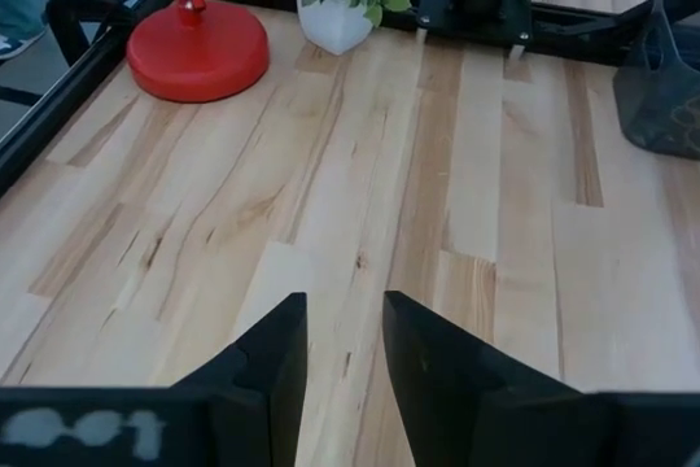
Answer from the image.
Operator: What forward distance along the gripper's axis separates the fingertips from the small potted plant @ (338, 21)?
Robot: Approximately 0.372 m.
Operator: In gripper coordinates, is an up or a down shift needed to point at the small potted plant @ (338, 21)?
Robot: Up.
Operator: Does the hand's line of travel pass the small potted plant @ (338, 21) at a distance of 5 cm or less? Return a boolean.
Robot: False
